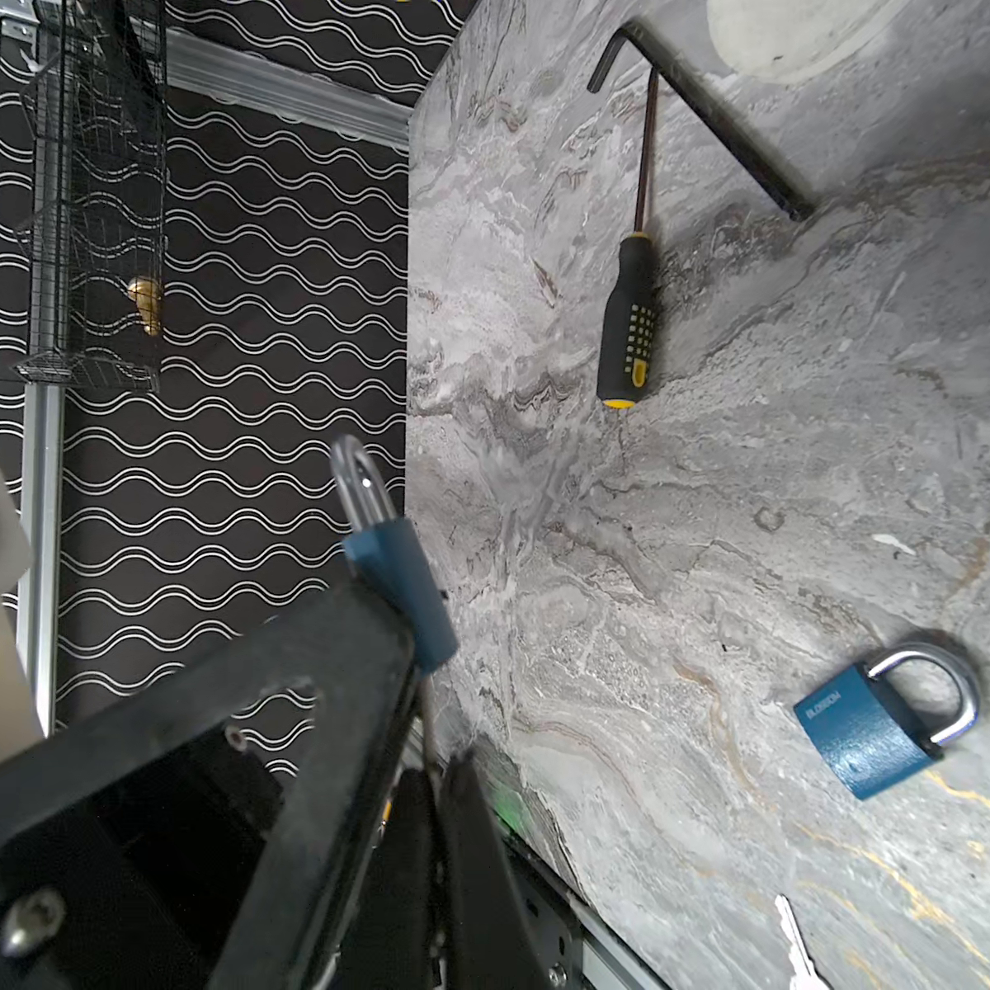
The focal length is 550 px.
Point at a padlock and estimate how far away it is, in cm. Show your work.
Position in the image: (874, 740)
Edges: (824, 759), (967, 664)
Size in pixels = sqrt((967 - 824)**2 + (759 - 664)**2) = 172 px
Physical size ~ 6.1 cm
Distance from the camera = focal length * physical size / size in pixels = 550 * 6.1 / 172 = 19.5 cm
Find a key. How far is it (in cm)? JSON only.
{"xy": [803, 957], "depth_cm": 24.3}
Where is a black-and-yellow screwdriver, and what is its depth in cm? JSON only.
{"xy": [632, 304], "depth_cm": 31.8}
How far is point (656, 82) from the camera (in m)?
0.330
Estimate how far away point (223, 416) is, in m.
0.661
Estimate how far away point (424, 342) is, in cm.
64.2
